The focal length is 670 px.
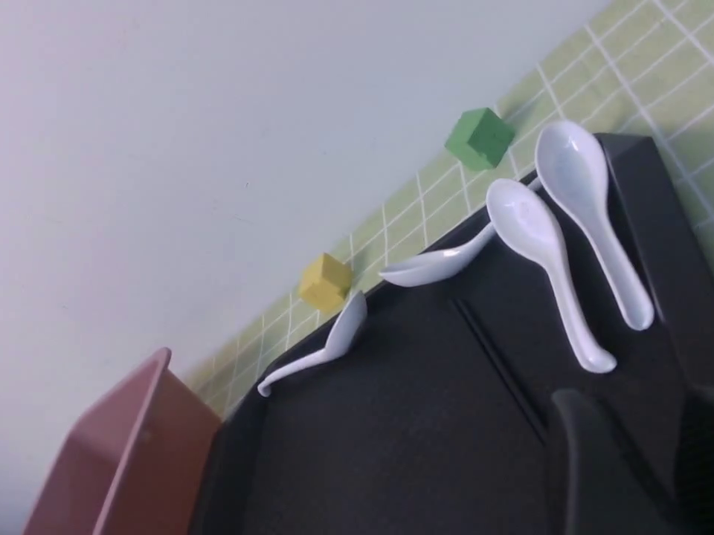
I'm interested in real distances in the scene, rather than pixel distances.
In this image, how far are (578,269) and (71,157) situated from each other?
1.600 ft

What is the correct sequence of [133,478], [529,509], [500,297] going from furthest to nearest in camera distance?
[133,478], [500,297], [529,509]

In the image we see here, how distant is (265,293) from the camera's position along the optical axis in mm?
762

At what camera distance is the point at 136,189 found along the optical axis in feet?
2.198

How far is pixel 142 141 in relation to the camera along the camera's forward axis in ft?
2.082

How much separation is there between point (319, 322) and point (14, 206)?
1.088 ft

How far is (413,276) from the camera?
48.2 centimetres

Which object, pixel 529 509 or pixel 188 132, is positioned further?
pixel 188 132

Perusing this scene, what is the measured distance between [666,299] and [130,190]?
0.522 meters

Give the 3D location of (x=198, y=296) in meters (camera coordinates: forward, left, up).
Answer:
(0.765, 0.180, -0.033)

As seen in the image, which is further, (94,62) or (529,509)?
(94,62)

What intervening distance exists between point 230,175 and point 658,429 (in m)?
0.473

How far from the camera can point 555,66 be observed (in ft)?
1.784

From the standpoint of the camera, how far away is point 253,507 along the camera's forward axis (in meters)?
0.523

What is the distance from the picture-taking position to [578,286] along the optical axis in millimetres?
377

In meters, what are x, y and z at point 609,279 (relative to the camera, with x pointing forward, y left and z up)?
(0.348, -0.130, -0.006)

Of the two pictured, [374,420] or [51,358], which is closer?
[374,420]

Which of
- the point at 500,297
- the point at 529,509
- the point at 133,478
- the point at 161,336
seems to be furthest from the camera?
the point at 161,336

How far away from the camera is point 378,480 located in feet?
1.379

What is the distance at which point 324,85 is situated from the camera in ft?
1.972

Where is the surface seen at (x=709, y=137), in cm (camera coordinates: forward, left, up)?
(37.4, -19.4, 7.2)

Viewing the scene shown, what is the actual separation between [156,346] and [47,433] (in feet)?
0.818

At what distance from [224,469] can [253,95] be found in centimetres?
32.6
